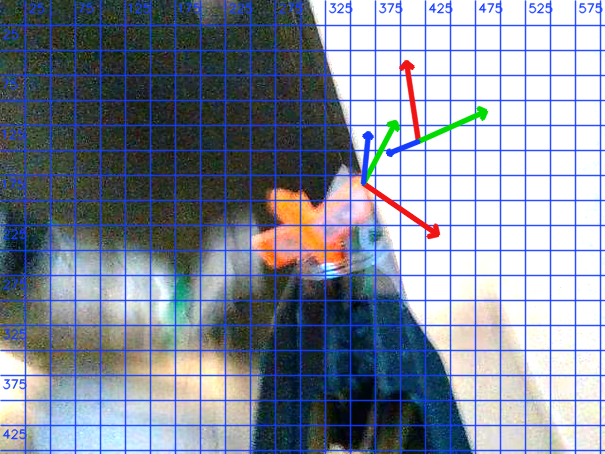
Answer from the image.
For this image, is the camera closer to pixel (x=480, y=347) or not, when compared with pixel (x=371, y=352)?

no

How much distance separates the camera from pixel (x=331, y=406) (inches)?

2.8 in

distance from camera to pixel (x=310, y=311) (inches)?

3.2 in

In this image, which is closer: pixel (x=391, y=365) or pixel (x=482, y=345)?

pixel (x=391, y=365)

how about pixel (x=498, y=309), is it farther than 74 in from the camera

no

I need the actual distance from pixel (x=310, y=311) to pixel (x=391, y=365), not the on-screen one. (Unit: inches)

0.8 in

